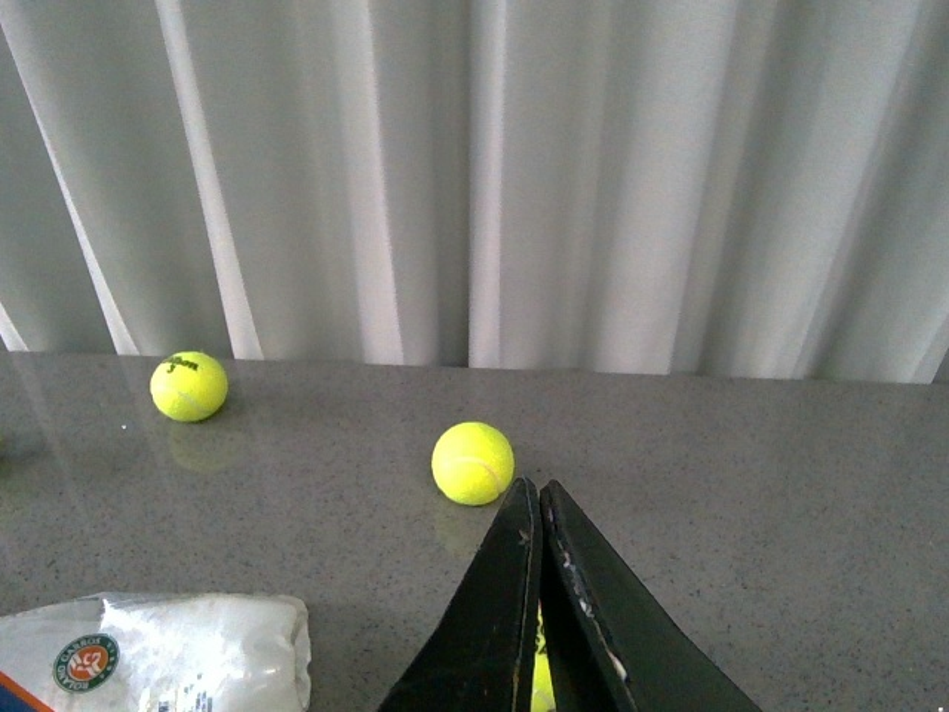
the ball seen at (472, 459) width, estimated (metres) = 0.07
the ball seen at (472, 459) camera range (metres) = 0.47
